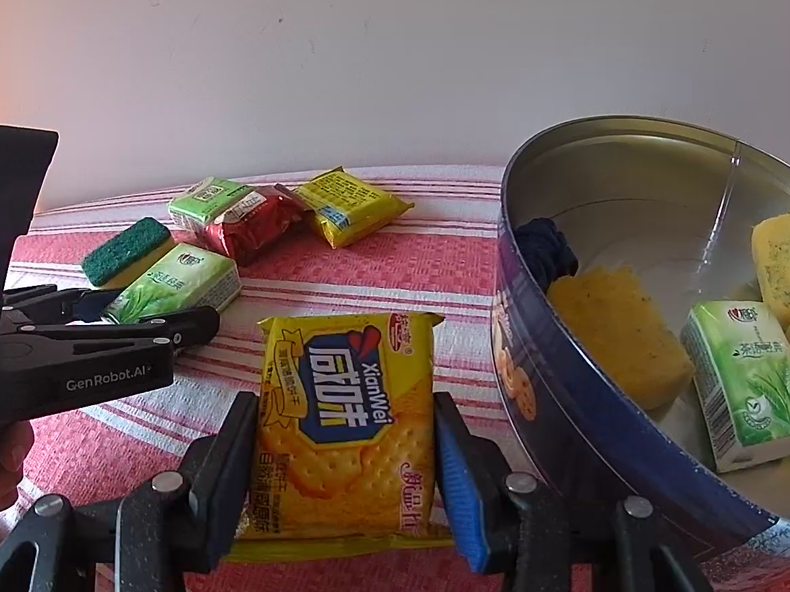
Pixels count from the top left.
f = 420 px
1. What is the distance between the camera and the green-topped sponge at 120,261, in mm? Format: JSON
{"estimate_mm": 250}
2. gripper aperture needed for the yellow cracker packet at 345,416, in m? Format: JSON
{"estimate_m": 0.045}
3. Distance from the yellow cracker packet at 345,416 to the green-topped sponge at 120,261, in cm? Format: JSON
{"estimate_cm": 21.4}
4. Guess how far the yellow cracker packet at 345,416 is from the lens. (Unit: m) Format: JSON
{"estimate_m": 0.104}
